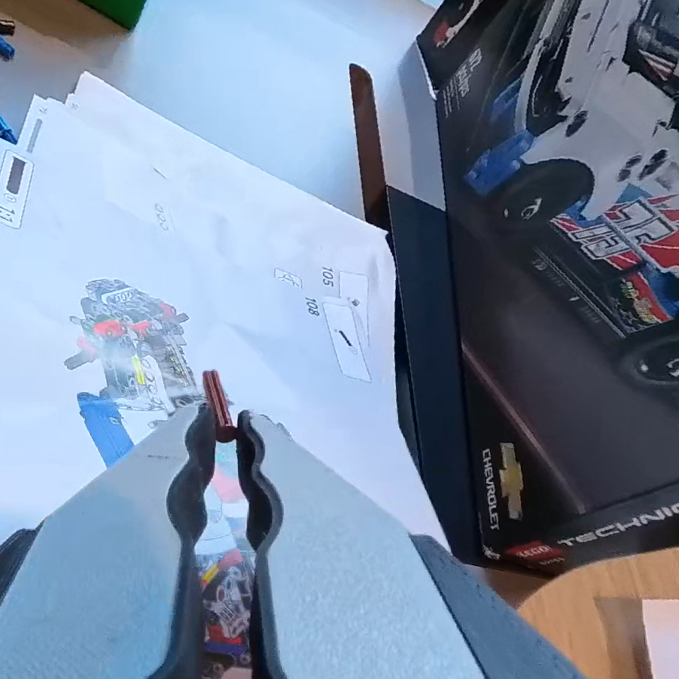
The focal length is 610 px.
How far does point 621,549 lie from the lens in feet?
0.948

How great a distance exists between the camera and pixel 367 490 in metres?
0.230

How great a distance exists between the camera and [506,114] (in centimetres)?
45.6

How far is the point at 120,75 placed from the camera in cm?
35.1

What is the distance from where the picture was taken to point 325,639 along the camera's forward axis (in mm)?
72

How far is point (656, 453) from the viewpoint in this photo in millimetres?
262

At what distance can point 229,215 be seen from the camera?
0.331 m

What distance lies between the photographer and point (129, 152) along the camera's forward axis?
1.002 ft

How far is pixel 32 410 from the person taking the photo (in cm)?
17.6

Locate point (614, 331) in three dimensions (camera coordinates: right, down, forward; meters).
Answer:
(0.118, 0.002, 0.308)
